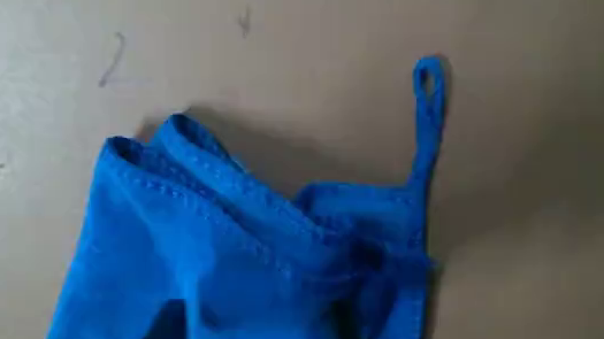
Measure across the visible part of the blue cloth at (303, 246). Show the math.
Physical size ≈ 12.4 cm
Edges: (83, 229), (427, 256)
Size in pixels = sqrt((427 - 83)^2 + (256 - 229)^2) = 345 px
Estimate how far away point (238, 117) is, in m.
0.15
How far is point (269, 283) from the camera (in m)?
0.14
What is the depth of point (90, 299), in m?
0.17
